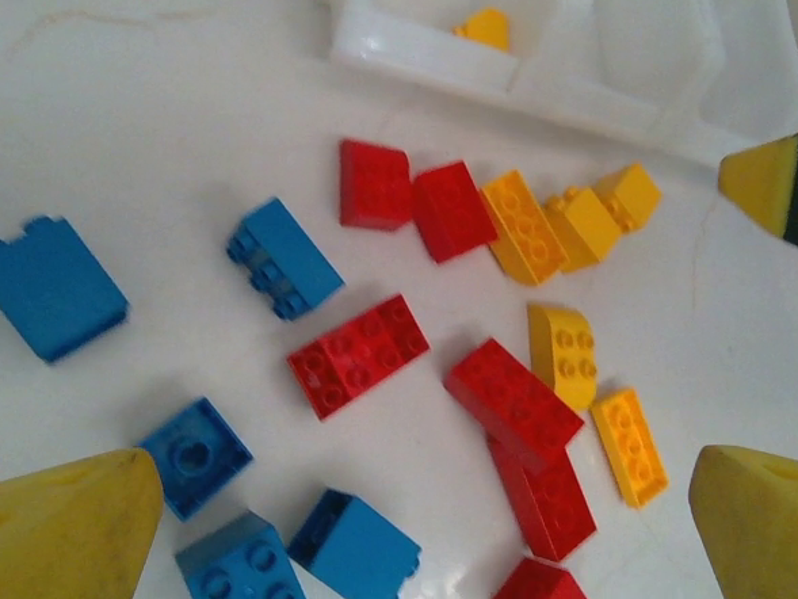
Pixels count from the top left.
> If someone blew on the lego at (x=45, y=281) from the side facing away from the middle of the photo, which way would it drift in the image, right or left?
Right.
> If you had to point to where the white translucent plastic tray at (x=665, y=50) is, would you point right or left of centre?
Right.
